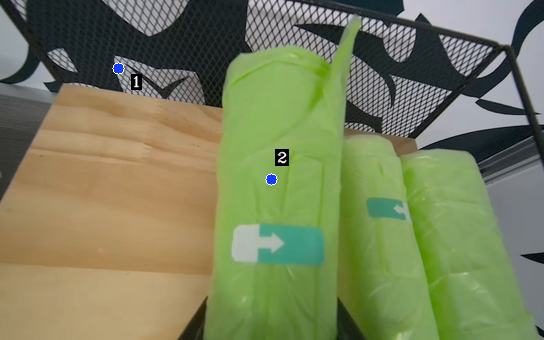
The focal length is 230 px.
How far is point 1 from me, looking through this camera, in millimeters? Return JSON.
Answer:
{"result_mm": 322}
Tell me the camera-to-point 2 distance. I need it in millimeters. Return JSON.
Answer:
{"result_mm": 73}
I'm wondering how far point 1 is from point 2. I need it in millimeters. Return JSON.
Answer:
{"result_mm": 351}
